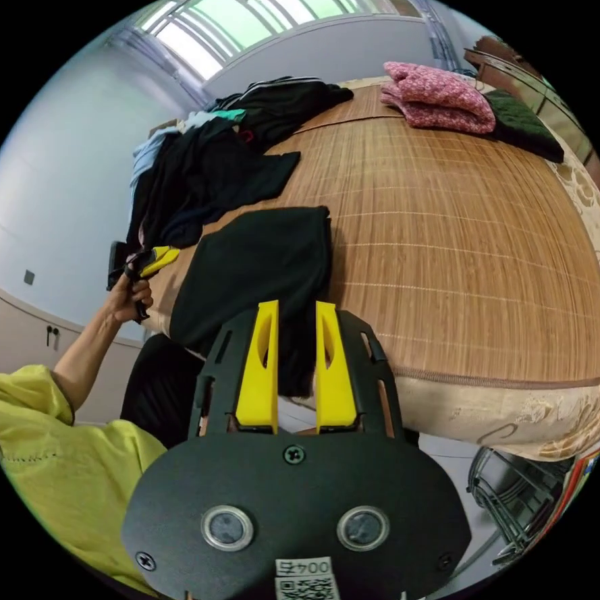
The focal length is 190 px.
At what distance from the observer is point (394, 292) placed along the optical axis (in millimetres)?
221

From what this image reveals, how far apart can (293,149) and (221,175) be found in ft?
0.772

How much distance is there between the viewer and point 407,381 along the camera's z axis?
6.96 inches

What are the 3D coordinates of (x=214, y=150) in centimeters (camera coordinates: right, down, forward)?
(-25.6, -46.0, 43.7)

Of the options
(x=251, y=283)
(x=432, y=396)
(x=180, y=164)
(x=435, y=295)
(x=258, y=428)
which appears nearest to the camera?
(x=258, y=428)

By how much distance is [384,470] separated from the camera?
36mm

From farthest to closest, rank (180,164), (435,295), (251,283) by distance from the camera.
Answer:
(180,164) > (251,283) > (435,295)

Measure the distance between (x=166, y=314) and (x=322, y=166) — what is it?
1.837 ft

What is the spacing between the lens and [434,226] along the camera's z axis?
0.227 m

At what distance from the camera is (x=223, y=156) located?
45.0 cm

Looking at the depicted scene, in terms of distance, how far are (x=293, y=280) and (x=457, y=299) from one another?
0.210 meters

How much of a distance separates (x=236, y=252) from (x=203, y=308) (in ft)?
0.352

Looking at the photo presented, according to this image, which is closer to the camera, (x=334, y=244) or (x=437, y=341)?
(x=437, y=341)

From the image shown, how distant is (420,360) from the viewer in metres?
0.179

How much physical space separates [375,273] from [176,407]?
534 millimetres

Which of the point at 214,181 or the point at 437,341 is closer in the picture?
the point at 437,341

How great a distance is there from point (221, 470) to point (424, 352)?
8.60 inches

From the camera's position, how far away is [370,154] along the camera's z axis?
1.117 ft

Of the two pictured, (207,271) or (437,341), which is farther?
(207,271)

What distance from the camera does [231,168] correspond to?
0.467 metres

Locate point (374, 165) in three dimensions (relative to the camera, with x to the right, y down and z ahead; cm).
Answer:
(15.5, -28.3, 32.1)

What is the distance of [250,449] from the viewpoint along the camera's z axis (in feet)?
0.139

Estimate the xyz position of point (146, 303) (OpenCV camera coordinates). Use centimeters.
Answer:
(-33.6, 0.2, 33.0)
